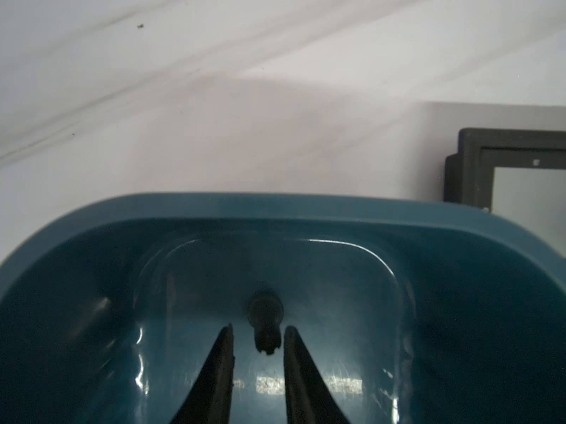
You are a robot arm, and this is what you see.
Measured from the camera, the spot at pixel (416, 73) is 12.7 cm away.
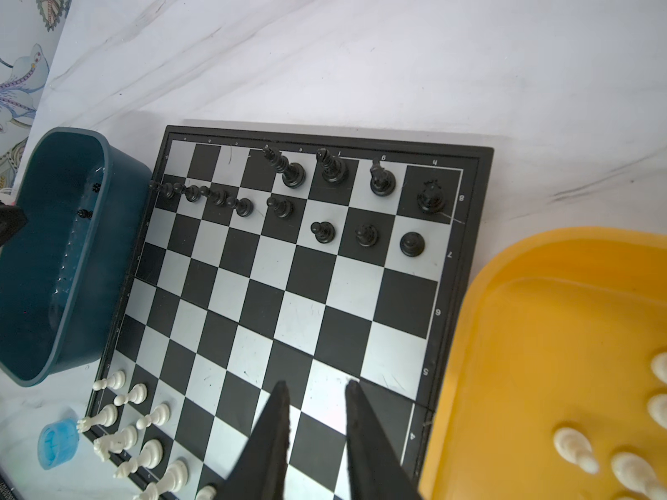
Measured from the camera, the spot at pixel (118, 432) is 24.8 cm away.
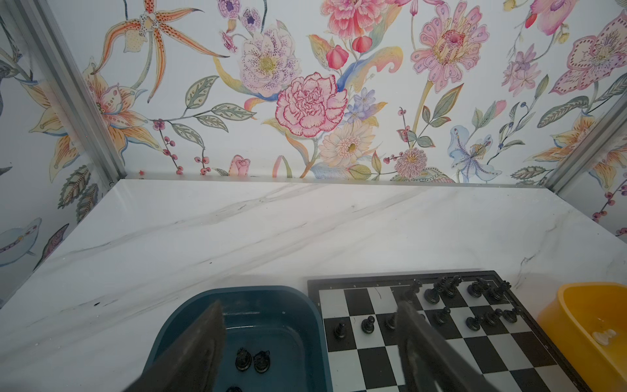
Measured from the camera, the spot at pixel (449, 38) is 44.2 cm away.
